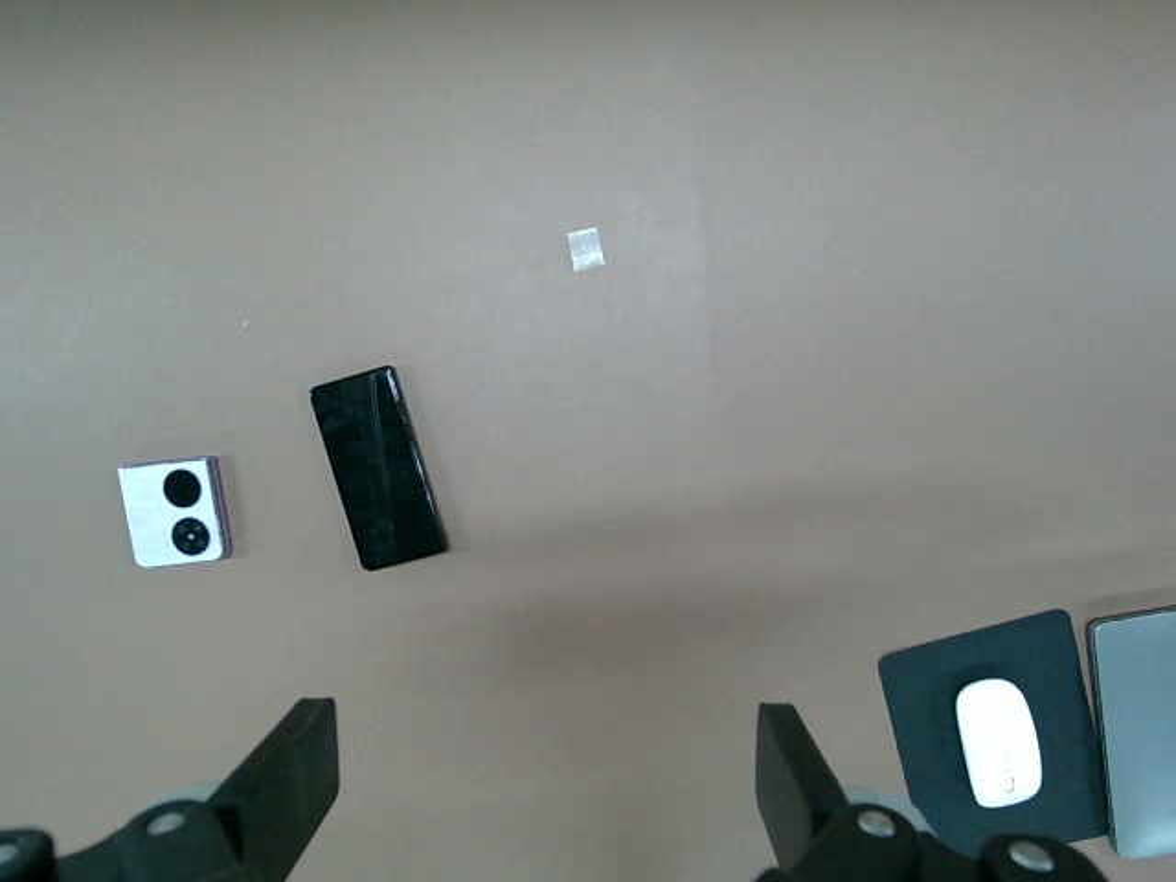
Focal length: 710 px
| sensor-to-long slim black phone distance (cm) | 57.2 |
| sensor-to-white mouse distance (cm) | 57.4 |
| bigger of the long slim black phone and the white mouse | long slim black phone |
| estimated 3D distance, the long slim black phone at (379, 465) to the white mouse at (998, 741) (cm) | 55.0 |
